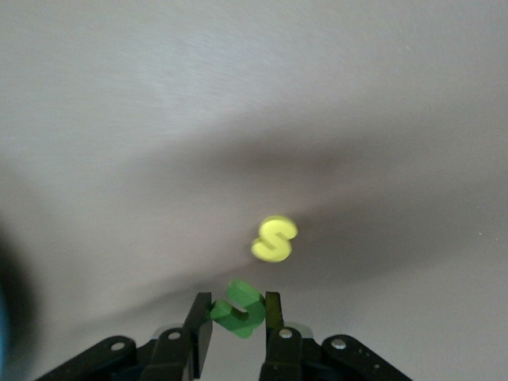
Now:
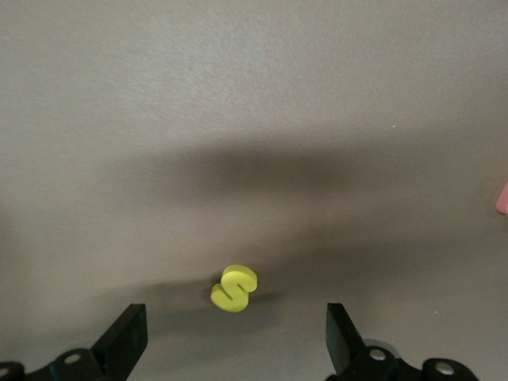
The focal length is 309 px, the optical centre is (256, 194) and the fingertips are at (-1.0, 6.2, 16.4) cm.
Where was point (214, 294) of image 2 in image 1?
[255, 248]
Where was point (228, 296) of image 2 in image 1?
[269, 247]
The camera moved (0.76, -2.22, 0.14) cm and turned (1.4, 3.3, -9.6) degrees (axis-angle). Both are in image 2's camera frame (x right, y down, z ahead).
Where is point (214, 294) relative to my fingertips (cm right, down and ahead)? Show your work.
Same point in image 1: (255, 248)
Lens distortion: small
Corrected for the turn = (255, 248) rotated by (-1.4, -3.3, 9.6) degrees = (228, 254)
Shift in y = 254 - 294 = -40 px
Pixels from centre = 254 - 194 = 60 px
Depth = (focal length * move down - pixels from centre * move ahead) / shift = (309 * (-2.22) - 60 * 0.14) / (-40) = (-685.98 - 8.4) / (-40) = -694.38 / (-40) = 17.4 cm
Right of the camera = (x - centre x) * depth / focal length = (214 - 256) * 17.4 / 309 = -2.4 cm
Down from the camera = (y - centre y) * depth / focal length = (294 - 194) * 17.4 / 309 = 5.6 cm
From the fingertips = (right, down, depth) - fingertips = (-2.4, 5.6, 17.4) - (-1.0, 6.2, 16.4) = (-1.4, -0.6, 1.0) cm
Between the fingers? maybe
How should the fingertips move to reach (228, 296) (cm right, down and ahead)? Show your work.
Same point in image 1: (269, 247)
Lens distortion: small
Corrected for the turn = (269, 247) rotated by (-1.4, -3.3, 9.6) degrees = (242, 255)
Shift in y = 255 - 296 = -41 px
Pixels from centre = 255 - 194 = 61 px
Depth = (focal length * move down - pixels from centre * move ahead) / shift = (309 * (-2.22) - 61 * 0.14) / (-41) = (-685.98 - 8.54) / (-41) = -694.52 / (-41) = 16.9 cm
Right of the camera = (x - centre x) * depth / focal length = (228 - 256) * 16.9 / 309 = -1.5 cm
Down from the camera = (y - centre y) * depth / focal length = (296 - 194) * 16.9 / 309 = 5.6 cm
From the fingertips = (right, down, depth) - fingertips = (-1.5, 5.6, 16.9) - (-1.0, 6.2, 16.4) = (-0.5, -0.6, 0.5) cm
Between the fingers? maybe
